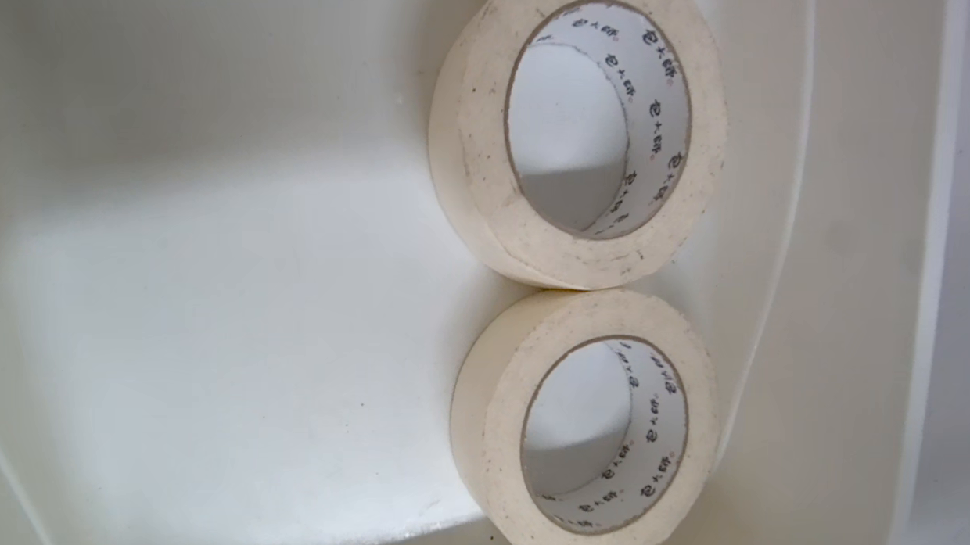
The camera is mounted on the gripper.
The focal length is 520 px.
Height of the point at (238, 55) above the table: 0 millimeters
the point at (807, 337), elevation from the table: 36 millimeters
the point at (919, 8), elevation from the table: 65 millimeters
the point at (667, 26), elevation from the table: 33 millimeters
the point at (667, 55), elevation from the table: 32 millimeters
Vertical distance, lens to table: 219 millimeters
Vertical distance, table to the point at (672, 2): 33 millimeters
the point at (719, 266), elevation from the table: 0 millimeters
